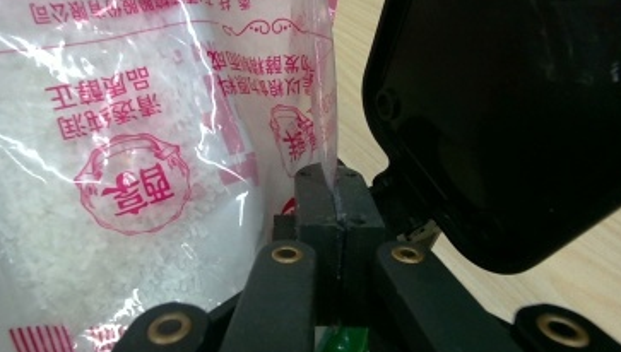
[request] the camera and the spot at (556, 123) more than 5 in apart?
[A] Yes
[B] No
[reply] B
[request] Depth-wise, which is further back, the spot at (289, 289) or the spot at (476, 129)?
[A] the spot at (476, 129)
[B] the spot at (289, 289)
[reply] A
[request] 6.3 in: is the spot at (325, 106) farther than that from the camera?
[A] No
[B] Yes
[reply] A
